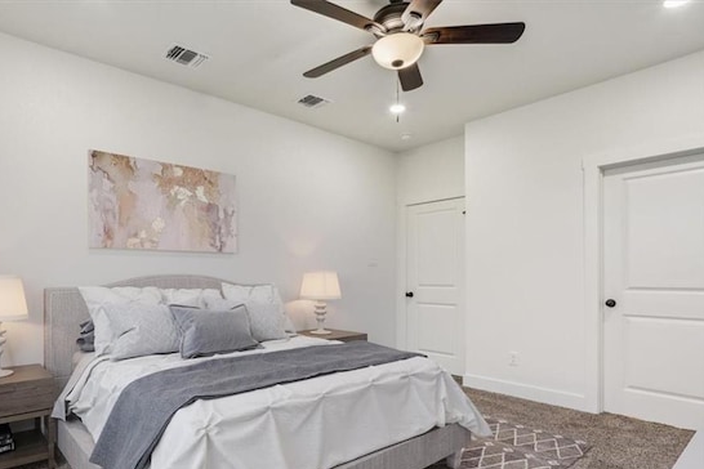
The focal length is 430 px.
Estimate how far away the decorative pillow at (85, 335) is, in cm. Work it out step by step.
Opposite edges: (87, 319), (87, 352)
Physical size ≈ 23.0 cm
Size in pixels = 352 − 319 = 33 px
Depth = focal length × physical size ÷ size in pixels = 430 × 23.0 ÷ 33 = 299.7 cm
